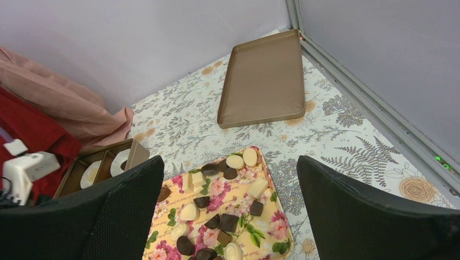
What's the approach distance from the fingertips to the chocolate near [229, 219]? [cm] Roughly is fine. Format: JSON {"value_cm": 6}
